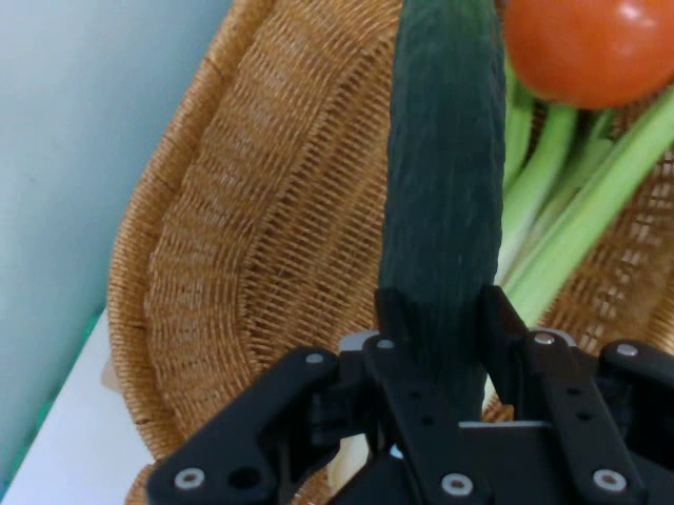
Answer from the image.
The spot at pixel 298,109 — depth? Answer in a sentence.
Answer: The camera depth at the spot at pixel 298,109 is 37.3cm.
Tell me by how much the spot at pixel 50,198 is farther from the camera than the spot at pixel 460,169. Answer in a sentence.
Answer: Along the depth axis, the spot at pixel 50,198 lies beyond the spot at pixel 460,169 by 22.0cm.
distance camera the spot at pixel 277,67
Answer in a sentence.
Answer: The range from the camera to the spot at pixel 277,67 is 35.9cm.
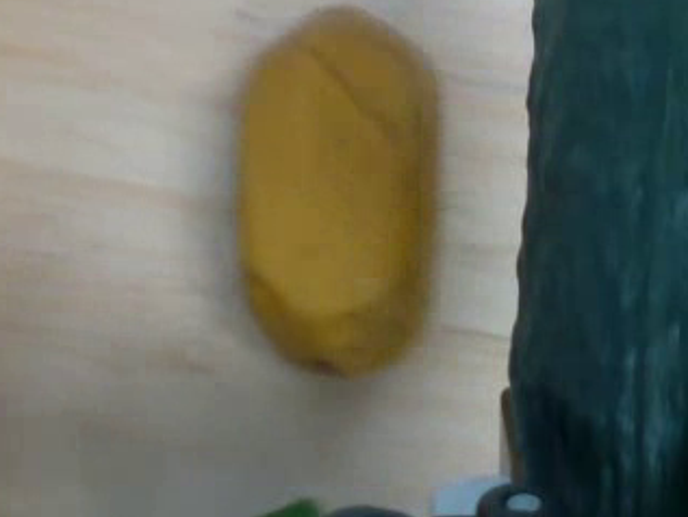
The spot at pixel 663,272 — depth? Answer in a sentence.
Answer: The camera depth at the spot at pixel 663,272 is 17.8cm.
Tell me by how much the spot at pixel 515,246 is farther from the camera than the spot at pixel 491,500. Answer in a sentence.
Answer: Along the depth axis, the spot at pixel 515,246 lies beyond the spot at pixel 491,500 by 21.2cm.
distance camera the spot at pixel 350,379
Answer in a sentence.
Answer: The range from the camera to the spot at pixel 350,379 is 35.2cm.
